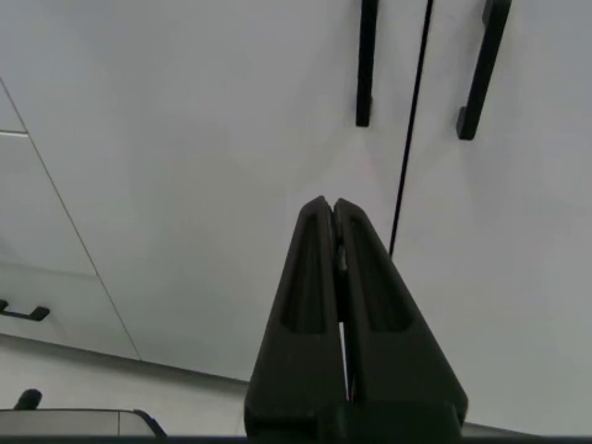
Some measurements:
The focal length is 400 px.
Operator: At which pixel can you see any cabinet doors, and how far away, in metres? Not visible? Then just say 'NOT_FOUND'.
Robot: (220, 147), 0.369 m
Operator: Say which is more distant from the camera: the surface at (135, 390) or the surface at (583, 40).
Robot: the surface at (135, 390)
